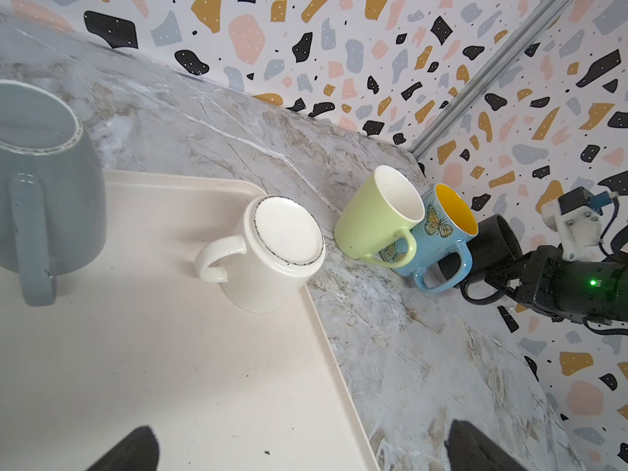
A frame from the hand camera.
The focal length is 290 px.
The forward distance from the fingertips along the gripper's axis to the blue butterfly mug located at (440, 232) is 300 mm.
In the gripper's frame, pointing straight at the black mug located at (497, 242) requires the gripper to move down.
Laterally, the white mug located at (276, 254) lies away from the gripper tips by 23 mm to the left.
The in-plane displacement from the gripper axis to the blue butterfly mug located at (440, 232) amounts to 176 mm to the right and 40 mm down.
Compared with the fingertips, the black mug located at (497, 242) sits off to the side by 270 mm to the right.
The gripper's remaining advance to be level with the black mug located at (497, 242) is 323 mm.
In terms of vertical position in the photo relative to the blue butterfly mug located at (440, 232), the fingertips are further down.
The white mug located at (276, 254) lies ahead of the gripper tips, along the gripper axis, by 156 mm.
